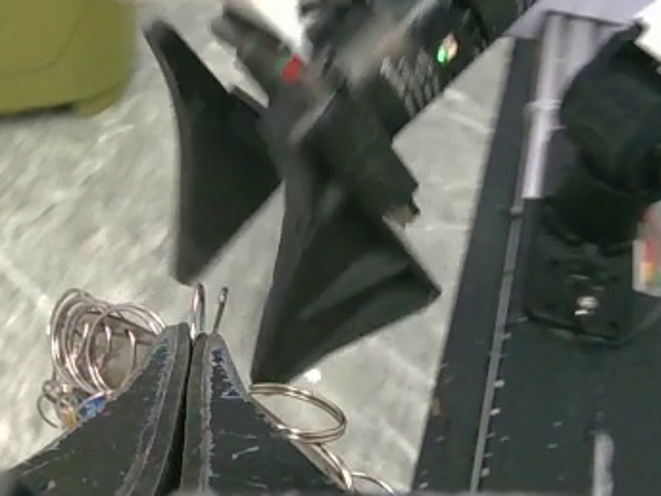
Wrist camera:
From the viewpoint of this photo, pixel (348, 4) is 0.285 m away.
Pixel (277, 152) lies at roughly 0.240 m from the camera.
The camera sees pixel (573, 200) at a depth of 0.546 m.
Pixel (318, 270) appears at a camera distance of 0.271 m.
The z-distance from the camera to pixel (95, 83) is 0.576 m.
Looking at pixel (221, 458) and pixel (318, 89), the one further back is pixel (318, 89).
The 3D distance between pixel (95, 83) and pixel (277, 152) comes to 0.389 m.
